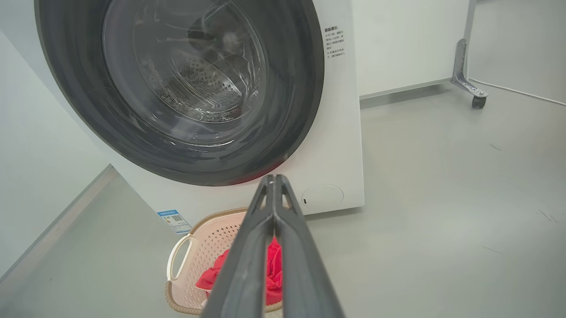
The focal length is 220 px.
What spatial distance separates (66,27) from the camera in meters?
0.329

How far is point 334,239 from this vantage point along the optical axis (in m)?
0.589

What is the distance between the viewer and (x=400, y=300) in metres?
0.436

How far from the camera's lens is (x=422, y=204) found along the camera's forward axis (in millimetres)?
599

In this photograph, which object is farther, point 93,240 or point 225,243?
point 93,240

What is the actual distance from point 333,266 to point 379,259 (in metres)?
0.111

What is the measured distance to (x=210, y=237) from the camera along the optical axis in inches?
22.05

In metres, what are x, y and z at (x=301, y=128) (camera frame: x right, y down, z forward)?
(0.035, -0.095, 0.435)

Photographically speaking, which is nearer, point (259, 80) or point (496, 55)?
point (259, 80)

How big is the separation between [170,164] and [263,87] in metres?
0.275

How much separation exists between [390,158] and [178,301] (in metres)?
0.762

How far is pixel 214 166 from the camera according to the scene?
491 millimetres

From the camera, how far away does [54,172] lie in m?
0.825

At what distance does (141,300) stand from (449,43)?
4.641 feet

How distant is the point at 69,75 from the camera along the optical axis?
37.6cm

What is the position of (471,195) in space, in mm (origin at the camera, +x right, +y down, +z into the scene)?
(510, 57, 577)

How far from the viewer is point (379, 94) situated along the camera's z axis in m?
1.014

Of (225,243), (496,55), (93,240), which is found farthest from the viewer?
(496,55)

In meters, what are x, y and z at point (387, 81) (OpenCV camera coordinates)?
(0.466, -0.425, 0.972)

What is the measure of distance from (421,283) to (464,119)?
2.424ft

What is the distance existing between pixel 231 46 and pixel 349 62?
217 millimetres

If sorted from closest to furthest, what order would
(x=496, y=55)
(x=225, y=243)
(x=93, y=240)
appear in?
(x=225, y=243)
(x=93, y=240)
(x=496, y=55)

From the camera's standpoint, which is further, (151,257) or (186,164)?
(151,257)
